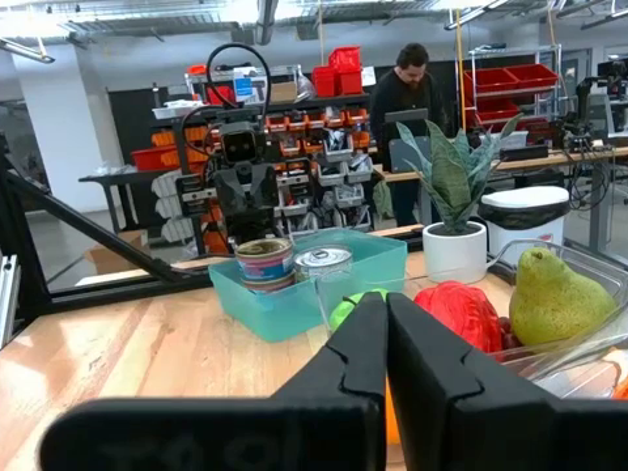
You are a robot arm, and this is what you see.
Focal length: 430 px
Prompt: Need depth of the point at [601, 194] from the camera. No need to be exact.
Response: ~260 cm

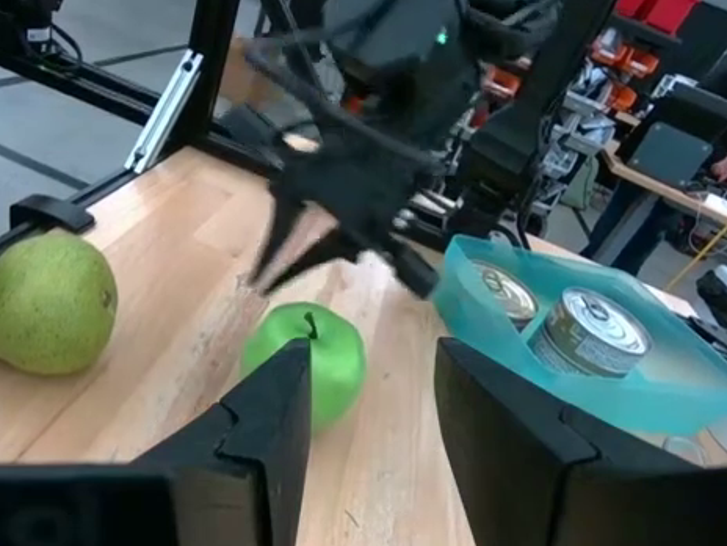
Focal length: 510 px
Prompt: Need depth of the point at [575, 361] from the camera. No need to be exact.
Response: ~46 cm

